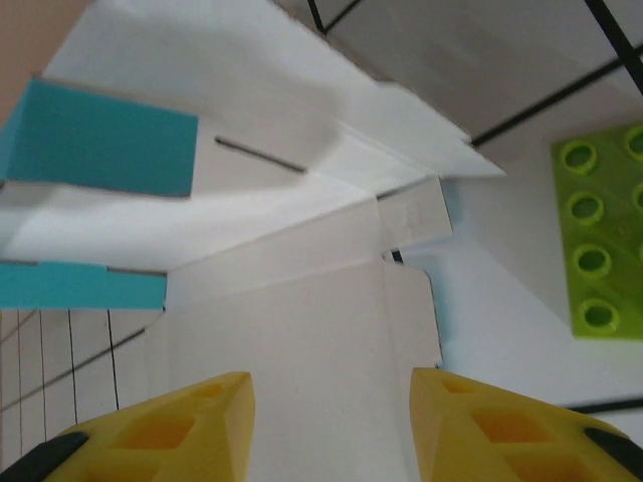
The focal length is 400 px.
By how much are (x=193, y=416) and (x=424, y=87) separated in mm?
156

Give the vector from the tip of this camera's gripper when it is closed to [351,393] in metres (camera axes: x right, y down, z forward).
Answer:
(0.012, 0.035, 0.093)

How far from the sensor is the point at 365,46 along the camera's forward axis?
19.3 centimetres

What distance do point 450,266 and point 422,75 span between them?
0.084 meters

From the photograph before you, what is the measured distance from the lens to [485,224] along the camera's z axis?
0.151m

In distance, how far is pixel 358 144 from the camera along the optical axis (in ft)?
0.416

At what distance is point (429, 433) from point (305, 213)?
135 millimetres

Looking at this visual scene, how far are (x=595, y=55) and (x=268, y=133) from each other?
0.368ft

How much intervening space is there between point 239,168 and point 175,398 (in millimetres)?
84

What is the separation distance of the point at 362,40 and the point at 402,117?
0.107 m

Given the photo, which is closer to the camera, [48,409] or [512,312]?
[512,312]

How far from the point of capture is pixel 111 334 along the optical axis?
14.20 inches

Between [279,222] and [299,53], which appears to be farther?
[279,222]

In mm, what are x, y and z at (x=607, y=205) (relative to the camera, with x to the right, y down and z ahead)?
(86, -12, 118)

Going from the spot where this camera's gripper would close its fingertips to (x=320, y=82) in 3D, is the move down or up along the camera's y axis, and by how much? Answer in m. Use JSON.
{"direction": "up", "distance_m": 0.072}

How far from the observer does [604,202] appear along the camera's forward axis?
11.8cm

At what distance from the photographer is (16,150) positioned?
0.077 metres

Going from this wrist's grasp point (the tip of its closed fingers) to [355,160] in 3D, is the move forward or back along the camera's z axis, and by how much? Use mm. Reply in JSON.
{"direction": "forward", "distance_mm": 47}

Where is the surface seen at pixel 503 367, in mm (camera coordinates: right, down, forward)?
(66, 44, 143)

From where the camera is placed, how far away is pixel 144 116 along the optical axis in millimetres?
90

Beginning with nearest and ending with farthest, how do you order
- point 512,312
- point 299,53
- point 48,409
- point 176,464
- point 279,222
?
point 176,464 → point 299,53 → point 512,312 → point 279,222 → point 48,409

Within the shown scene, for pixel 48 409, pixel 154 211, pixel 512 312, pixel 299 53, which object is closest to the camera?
pixel 299 53

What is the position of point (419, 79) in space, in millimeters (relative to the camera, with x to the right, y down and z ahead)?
(43, -72, 173)

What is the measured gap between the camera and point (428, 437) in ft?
0.256

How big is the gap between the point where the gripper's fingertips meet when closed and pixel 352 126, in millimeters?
72

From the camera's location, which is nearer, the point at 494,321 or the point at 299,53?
the point at 299,53

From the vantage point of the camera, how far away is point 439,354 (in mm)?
159
